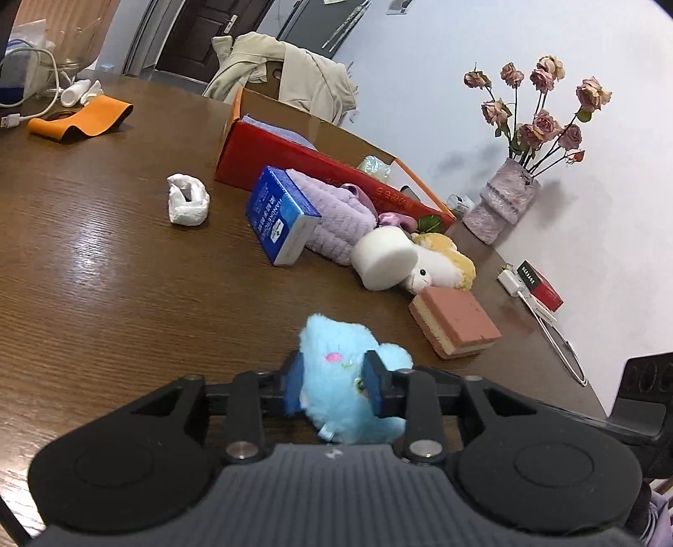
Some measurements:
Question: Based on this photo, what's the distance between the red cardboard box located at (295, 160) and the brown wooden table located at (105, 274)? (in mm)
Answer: The distance is about 213mm.

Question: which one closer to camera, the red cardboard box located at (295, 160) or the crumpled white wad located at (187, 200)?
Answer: Should be the crumpled white wad.

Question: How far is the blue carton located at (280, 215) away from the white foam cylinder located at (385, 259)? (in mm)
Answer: The distance is about 99mm.

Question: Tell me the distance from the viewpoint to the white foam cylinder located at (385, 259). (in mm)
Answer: Close to 274mm.

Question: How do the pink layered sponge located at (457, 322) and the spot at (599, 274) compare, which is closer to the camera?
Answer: The pink layered sponge located at (457, 322) is nearer.

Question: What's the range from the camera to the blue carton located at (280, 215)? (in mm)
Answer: Close to 240mm.

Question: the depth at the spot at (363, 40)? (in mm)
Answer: Roughly 1979mm from the viewpoint.

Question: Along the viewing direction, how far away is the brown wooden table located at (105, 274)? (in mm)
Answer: Roughly 158mm.

